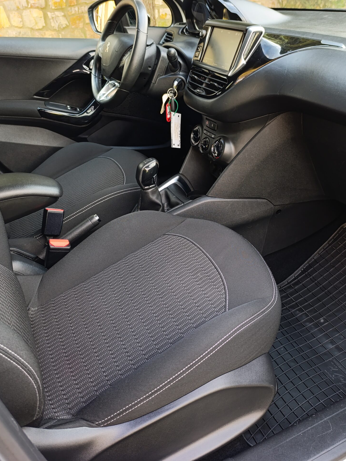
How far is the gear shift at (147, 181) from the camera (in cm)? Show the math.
Opposite edges: (146, 158), (151, 210)
True size ≈ 14.3 cm
Size in pixels = √((151 - 146)² + (210 - 158)²) = 52 px
Focal length ≈ 410 px
Depth = focal length · true size / size in pixels = 410 · 14.3 / 52 = 112.8 cm
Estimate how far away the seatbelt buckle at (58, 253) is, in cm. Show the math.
Opposite edges: (49, 238), (49, 268)
True size ≈ 6.9 cm
Size in pixels = 268 - 238 = 30 px
Depth = focal length · true size / size in pixels = 410 · 6.9 / 30 = 94.3 cm
